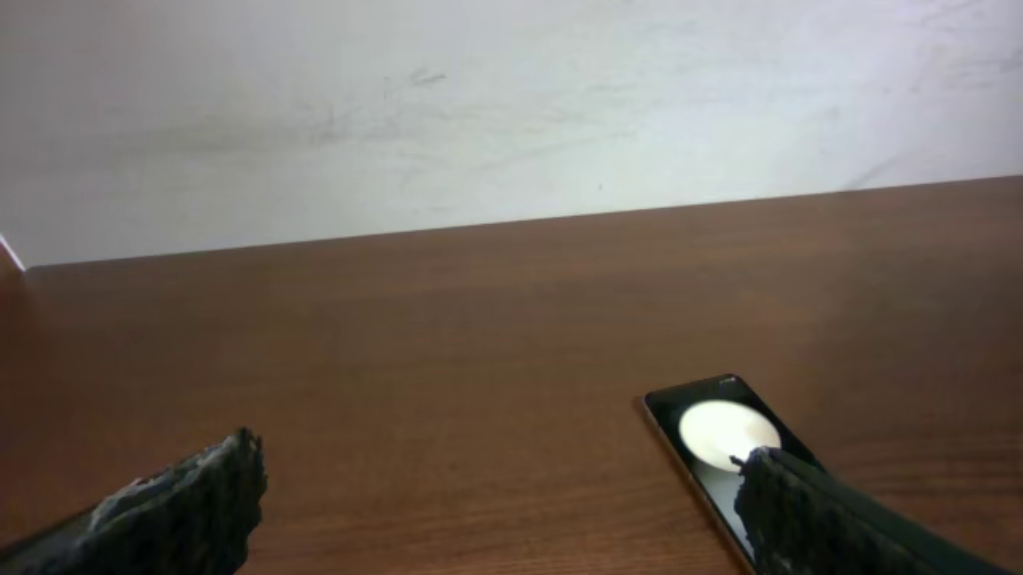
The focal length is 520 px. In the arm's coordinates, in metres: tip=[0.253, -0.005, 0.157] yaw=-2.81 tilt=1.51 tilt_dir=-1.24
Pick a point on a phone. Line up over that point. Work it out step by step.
Phone: pixel (668, 401)
Going straight down, the gripper lands: below the picture
Gap right in the picture ≈ 0.088 m
Gap up in the picture ≈ 0.194 m
Picture right, in the arm's axes = (cos(yaw), sin(yaw)) = (cos(-2.81), sin(-2.81)) = (-0.946, -0.326)
Picture up, in the arm's axes = (-sin(yaw), cos(yaw)) = (0.326, -0.946)
Move = gap right · picture right + gap up · picture up = 0.088 · (-0.946, -0.326) + 0.194 · (0.326, -0.946) = (-0.020, -0.212) m
New position = tip + move = (0.253, -0.005) + (-0.020, -0.212) = (0.233, -0.217) m
Distance to move = √((-0.020)² + (-0.212)²) = 0.213 m
Lined up already (within 0.02 m)? 0.213 ≥ 0.02, so no
